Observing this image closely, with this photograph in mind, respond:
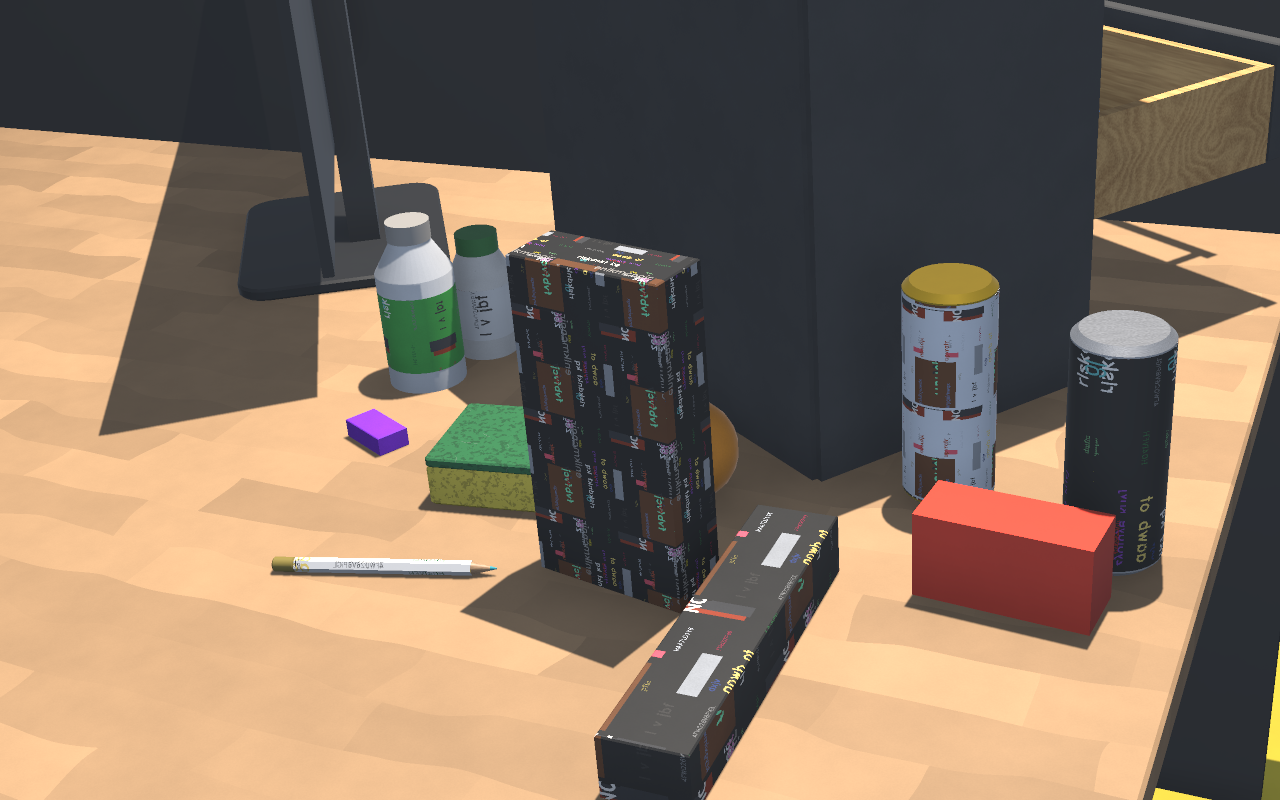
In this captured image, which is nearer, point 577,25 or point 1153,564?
point 1153,564

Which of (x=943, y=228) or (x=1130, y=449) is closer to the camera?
(x=1130, y=449)

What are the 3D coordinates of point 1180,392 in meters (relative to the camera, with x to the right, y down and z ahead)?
(0.345, -0.005, 1.072)

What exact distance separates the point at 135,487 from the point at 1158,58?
75.6 centimetres

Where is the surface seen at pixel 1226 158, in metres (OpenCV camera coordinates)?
(0.390, -0.161, 1.119)

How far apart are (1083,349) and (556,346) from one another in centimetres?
26.6

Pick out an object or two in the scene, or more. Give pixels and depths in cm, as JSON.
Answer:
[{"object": "can", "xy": [949, 377], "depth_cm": 92.2}, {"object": "block", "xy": [1013, 556], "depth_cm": 84.7}]

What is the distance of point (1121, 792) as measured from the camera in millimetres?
739

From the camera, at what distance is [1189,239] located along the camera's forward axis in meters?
1.297

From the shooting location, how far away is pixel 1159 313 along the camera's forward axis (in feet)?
3.873

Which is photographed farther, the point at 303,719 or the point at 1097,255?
the point at 1097,255

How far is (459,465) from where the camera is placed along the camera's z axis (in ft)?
3.260

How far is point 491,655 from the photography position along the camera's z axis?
2.847 feet

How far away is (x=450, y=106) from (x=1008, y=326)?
0.762 meters

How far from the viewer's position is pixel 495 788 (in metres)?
0.772

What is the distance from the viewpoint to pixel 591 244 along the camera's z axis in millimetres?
859

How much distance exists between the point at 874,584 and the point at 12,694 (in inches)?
17.87

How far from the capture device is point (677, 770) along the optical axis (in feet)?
2.406
